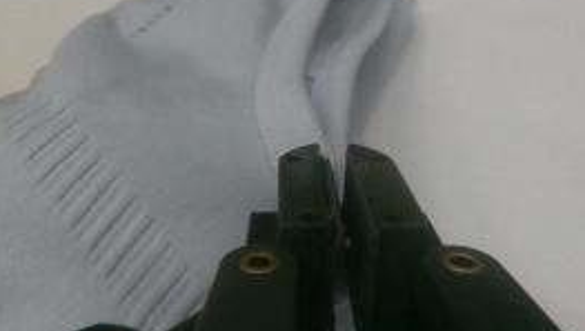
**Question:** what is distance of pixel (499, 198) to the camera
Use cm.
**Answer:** Estimated at 20.4 centimeters.

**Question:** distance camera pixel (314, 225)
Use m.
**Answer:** 0.079 meters, roughly.

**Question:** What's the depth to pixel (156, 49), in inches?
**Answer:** 7.2 inches.

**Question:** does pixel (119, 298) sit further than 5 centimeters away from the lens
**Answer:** Yep

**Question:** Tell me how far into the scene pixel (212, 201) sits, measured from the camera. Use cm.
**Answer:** Somewhere near 12.3 centimeters.

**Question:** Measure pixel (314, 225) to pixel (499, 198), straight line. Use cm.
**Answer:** Around 15.0 centimeters, point to point.

